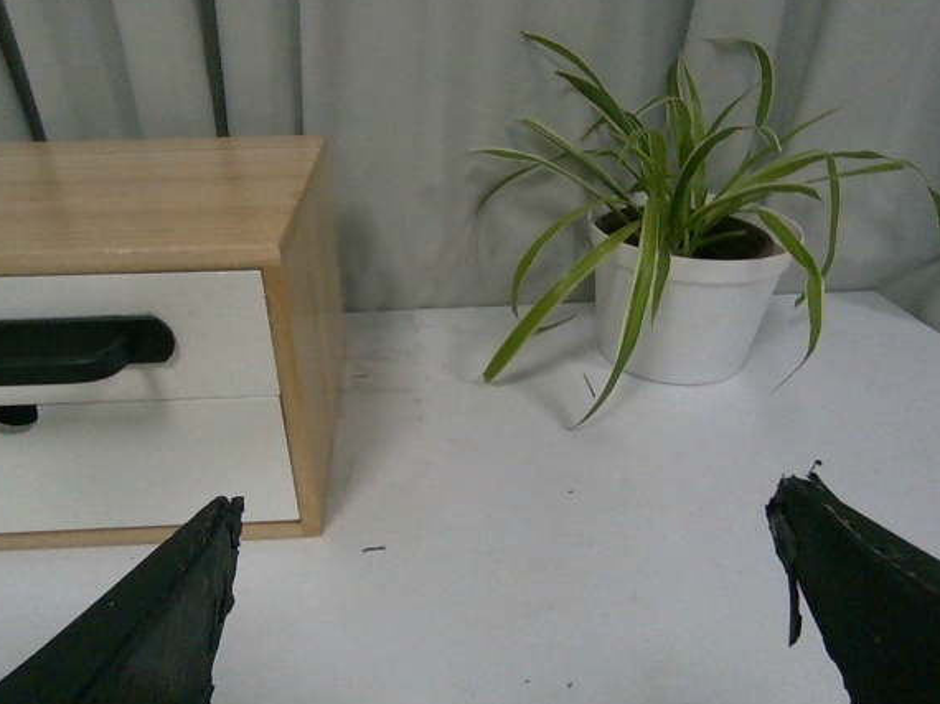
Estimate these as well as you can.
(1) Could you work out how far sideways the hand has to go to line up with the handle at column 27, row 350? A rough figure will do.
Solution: Left: 21 centimetres.
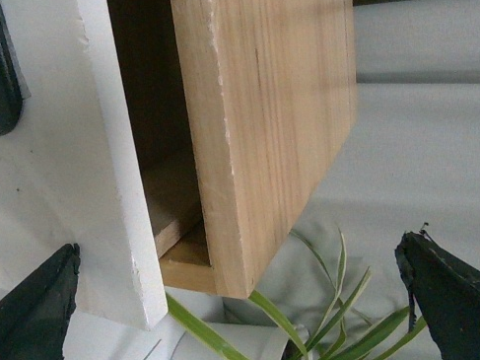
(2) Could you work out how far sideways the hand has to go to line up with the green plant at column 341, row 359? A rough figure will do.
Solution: Right: 16 centimetres.
